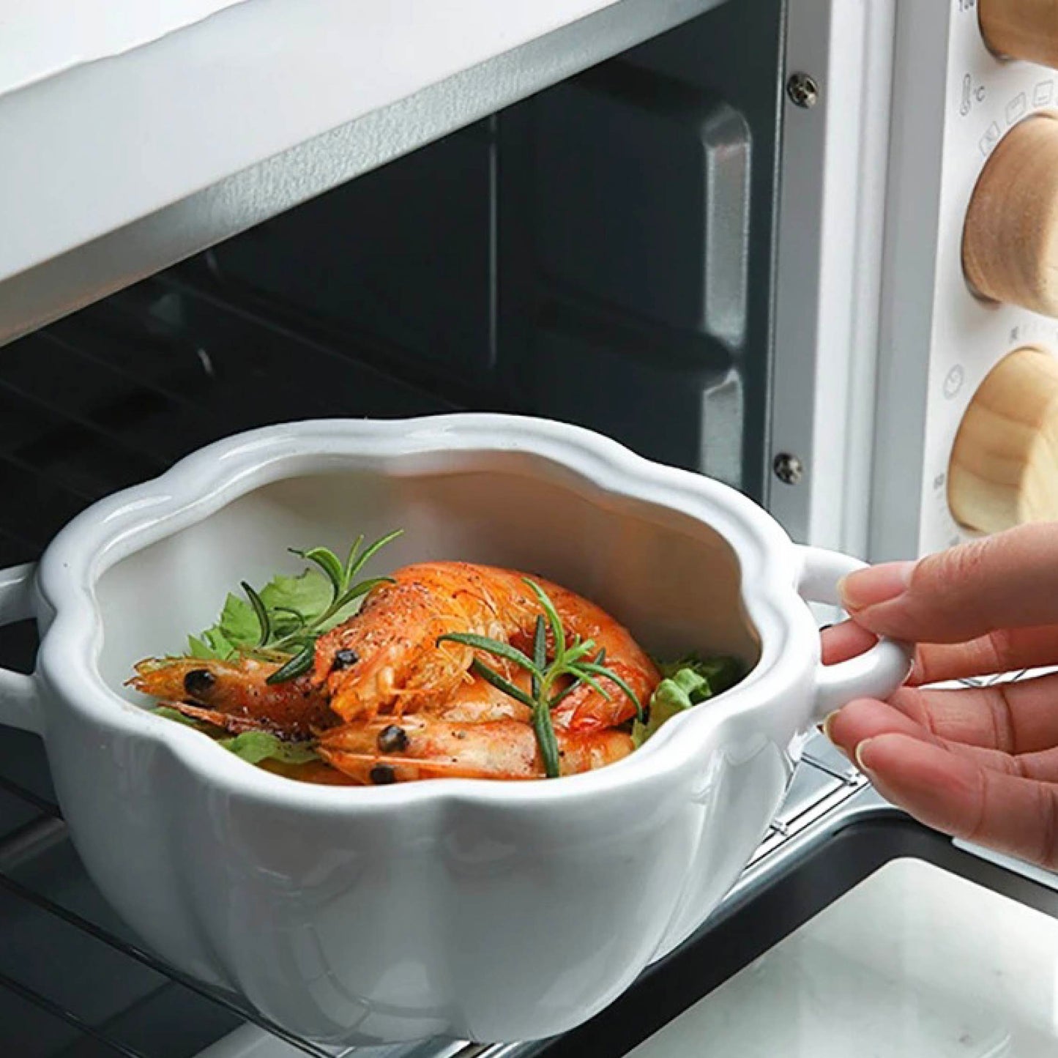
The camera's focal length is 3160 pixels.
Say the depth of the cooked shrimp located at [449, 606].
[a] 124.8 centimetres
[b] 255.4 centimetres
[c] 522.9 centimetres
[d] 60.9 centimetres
d
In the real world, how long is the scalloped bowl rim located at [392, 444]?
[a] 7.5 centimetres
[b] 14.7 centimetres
b
